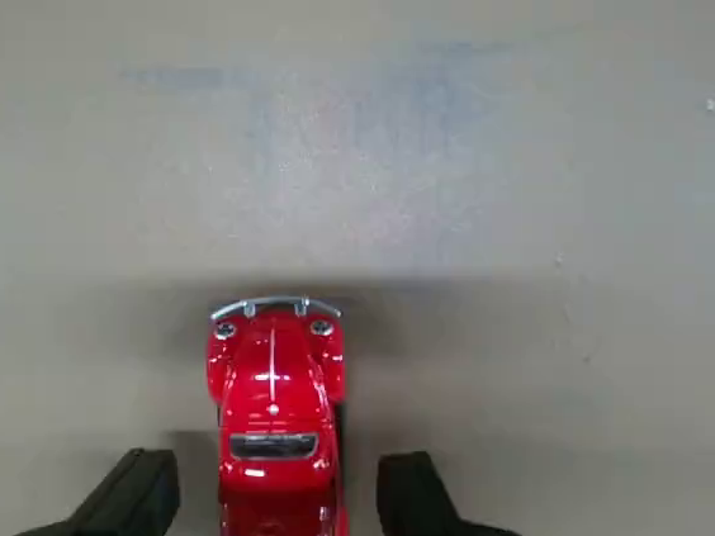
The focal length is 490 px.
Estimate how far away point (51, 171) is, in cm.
16.8
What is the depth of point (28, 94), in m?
0.165
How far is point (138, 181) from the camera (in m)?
0.167
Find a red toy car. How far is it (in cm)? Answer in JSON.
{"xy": [276, 374], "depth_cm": 13.7}
